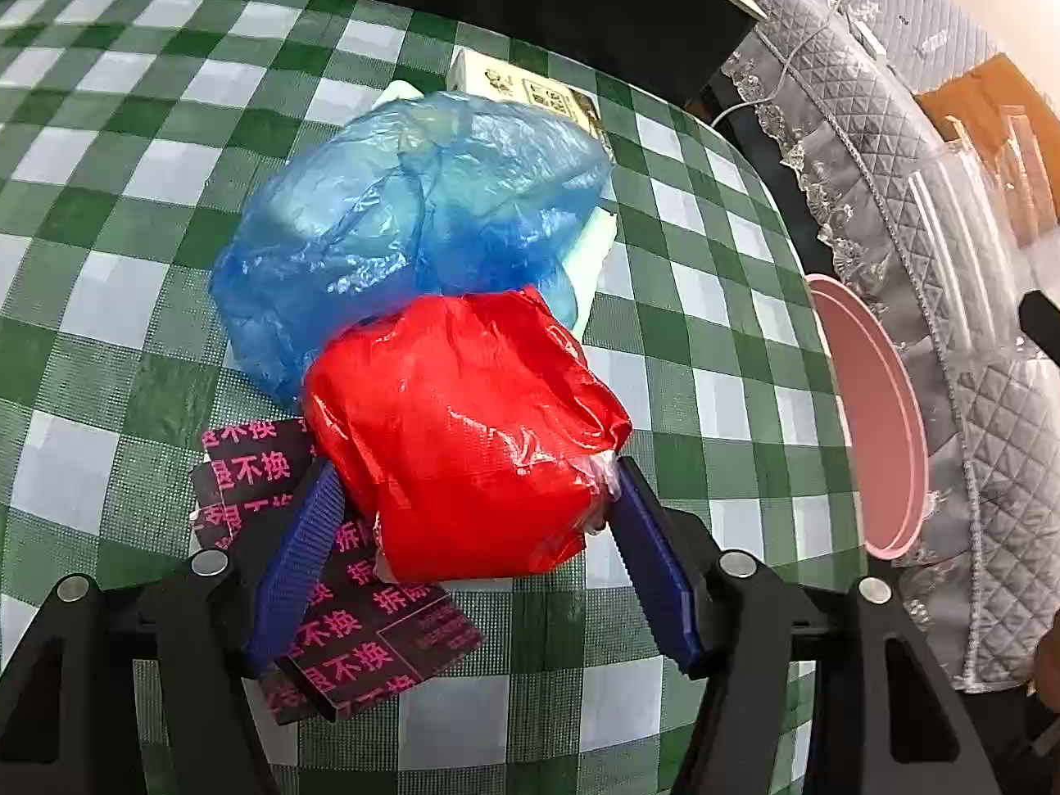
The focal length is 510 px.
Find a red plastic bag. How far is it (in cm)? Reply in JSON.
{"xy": [465, 422], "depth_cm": 10.4}
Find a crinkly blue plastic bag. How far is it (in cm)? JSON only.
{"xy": [442, 192], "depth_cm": 11.7}
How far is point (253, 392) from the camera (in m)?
0.135
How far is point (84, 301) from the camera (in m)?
0.124
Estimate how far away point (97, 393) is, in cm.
11.6
